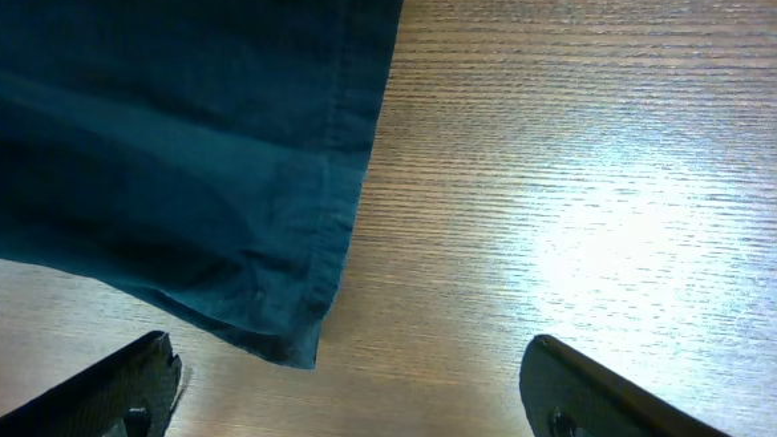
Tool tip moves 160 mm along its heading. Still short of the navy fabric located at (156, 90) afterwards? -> nope
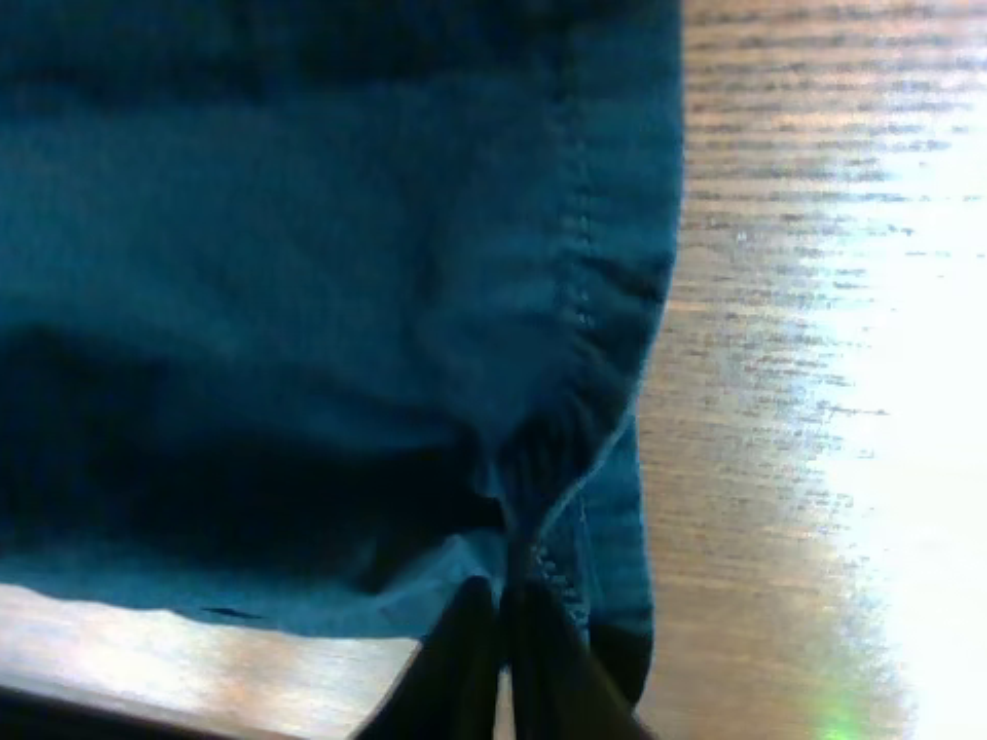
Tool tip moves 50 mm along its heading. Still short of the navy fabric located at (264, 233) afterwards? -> nope
